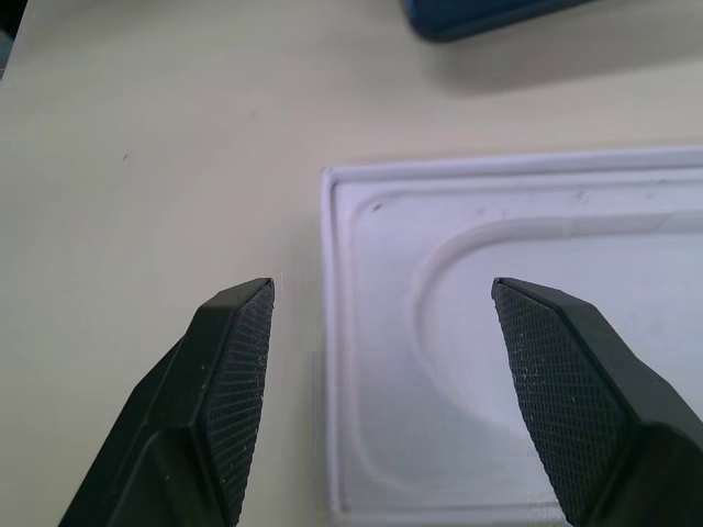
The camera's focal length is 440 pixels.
[request] Please identify which of pixel (540, 410) and pixel (352, 457) is nearest the camera. Answer in a sentence.
[reply] Depth-wise, of pixel (540, 410) and pixel (352, 457), the nearer is pixel (540, 410).
[request] In this picture, how far from the camera is pixel (201, 383)? Answer in a sentence.
[reply] The depth at pixel (201, 383) is 6.2 centimetres.
[request] Of pixel (408, 495) and pixel (557, 478), which is a longer way from the camera? Answer in a sentence.
[reply] Between pixel (408, 495) and pixel (557, 478), the one lying at greater depth is pixel (408, 495).
[request] is pixel (231, 376) more distant from the lens than pixel (478, 100)
[reply] Nope.
[request] Let me check the distance from pixel (408, 495) to pixel (352, 457). Answer in a sentence.
[reply] From pixel (408, 495) to pixel (352, 457) it is 1.6 centimetres.
